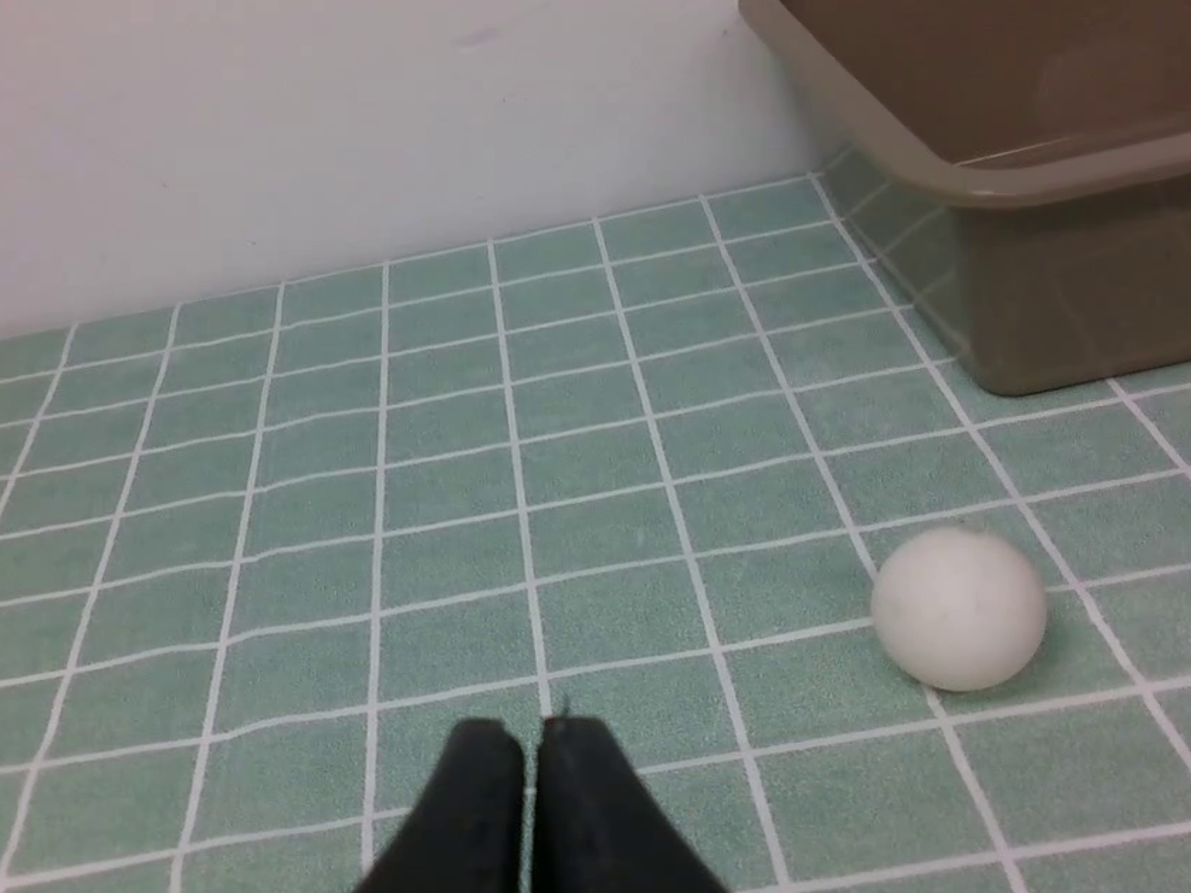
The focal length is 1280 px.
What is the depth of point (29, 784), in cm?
34.6
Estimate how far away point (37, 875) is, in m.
0.32
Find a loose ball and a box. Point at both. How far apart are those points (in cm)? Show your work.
Loose ball: pixel (958, 608), depth ≈ 30.3 cm
Box: pixel (1089, 271), depth ≈ 36.8 cm
Gap across the image ≈ 10.9 cm
Depth gap = 36.8 - 30.3 = 6.5 cm
Straight-line distance = √(gap across the image² + depth gap²) = √(10.9² + 6.5²) = 12.7 cm
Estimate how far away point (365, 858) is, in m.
0.31
